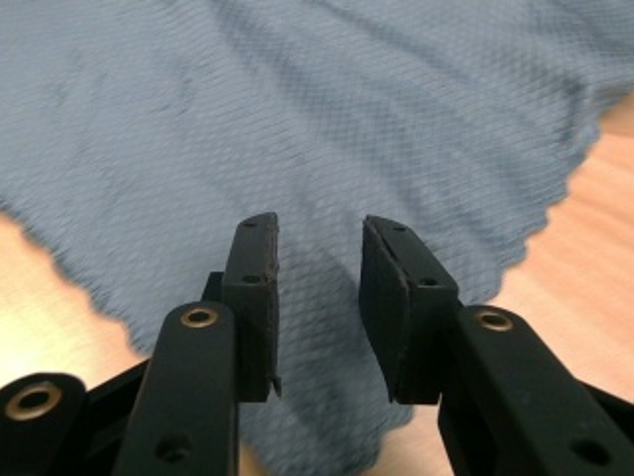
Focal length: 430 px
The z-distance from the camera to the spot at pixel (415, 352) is 7.6 centimeters.
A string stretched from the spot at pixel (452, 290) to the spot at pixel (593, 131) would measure 11.2 centimeters.
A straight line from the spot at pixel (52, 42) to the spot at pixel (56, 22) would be 1.1 centimeters long.
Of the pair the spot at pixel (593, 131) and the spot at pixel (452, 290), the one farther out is the spot at pixel (593, 131).
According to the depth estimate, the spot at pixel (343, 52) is 15.5 centimeters from the camera.
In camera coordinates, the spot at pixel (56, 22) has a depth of 14.8 centimeters.
